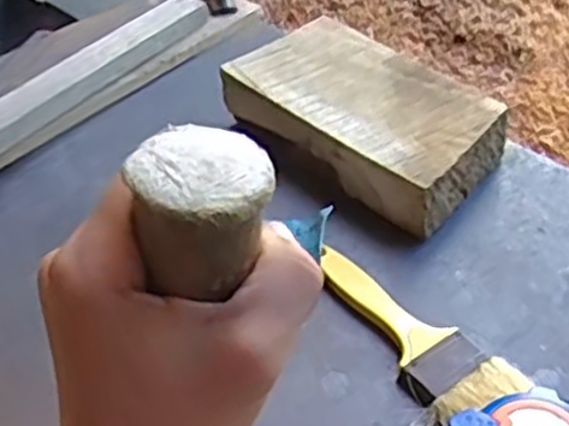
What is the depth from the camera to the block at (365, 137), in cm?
58.3
